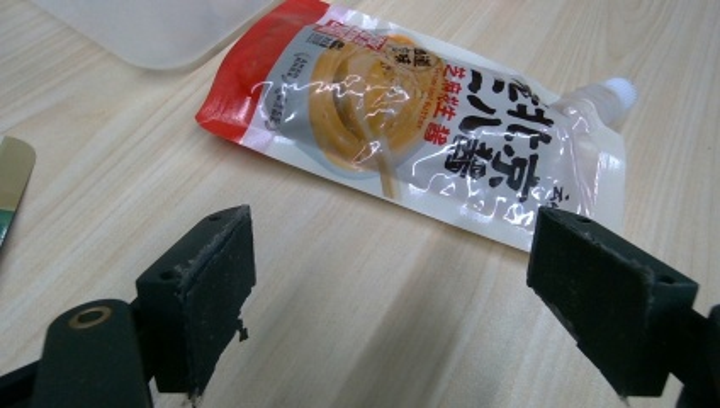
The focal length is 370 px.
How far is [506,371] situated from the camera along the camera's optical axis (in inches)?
4.70

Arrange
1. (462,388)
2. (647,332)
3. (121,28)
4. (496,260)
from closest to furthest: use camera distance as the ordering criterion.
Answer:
(647,332) → (462,388) → (496,260) → (121,28)

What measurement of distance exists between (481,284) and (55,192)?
0.510ft

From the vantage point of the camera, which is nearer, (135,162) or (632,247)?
(632,247)

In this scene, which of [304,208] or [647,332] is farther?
[304,208]

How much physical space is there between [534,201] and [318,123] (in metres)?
0.09

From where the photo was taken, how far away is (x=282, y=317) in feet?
0.39

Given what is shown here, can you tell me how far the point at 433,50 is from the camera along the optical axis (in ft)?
0.57

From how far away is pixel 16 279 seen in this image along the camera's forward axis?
0.382 ft

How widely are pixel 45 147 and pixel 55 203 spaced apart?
0.084ft

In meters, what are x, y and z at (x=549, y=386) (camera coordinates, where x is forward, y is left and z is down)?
(0.118, -0.061, 0.059)

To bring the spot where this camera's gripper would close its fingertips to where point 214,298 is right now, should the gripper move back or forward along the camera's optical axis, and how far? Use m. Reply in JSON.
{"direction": "back", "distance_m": 0.042}

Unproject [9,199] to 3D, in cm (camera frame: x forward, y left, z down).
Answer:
(12.4, 11.9, -0.2)

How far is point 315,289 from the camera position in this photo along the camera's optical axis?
12.5cm

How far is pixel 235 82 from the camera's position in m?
0.14

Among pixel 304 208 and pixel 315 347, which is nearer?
pixel 315 347

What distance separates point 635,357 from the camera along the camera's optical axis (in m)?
0.07

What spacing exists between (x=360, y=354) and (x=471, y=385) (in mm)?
36

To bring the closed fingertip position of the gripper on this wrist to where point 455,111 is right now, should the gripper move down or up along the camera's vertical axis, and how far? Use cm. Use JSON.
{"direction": "up", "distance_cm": 4.3}

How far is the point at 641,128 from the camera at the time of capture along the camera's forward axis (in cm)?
17.3

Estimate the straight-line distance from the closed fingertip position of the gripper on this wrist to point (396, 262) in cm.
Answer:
2.3

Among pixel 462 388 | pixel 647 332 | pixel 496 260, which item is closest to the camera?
pixel 647 332

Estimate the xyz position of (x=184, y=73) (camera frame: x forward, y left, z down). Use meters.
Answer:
(0.160, 0.077, -0.057)

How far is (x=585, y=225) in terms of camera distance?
0.264 feet

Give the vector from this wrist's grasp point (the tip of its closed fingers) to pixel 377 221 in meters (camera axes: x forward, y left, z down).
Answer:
(0.025, 0.003, -0.001)

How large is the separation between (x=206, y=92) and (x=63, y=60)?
6.2 cm

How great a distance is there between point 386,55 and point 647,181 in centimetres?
12.6
